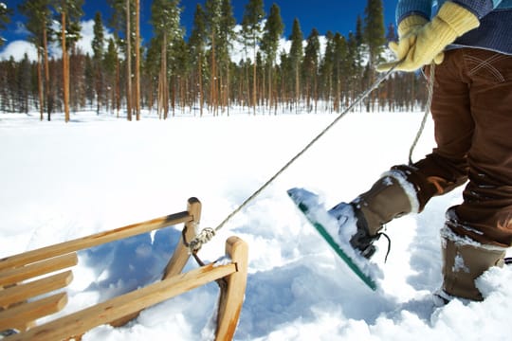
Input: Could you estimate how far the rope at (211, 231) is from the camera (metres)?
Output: roughly 1.129 metres
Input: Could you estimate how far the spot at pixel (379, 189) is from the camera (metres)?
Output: roughly 1.208 metres
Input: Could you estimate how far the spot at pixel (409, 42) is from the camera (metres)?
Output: roughly 1.147 metres
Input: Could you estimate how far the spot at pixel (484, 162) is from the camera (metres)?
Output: roughly 1.098 metres
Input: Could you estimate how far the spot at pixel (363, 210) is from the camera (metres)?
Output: roughly 1.180 metres
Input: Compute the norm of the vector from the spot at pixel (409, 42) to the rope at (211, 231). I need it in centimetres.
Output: roughly 93.5 centimetres
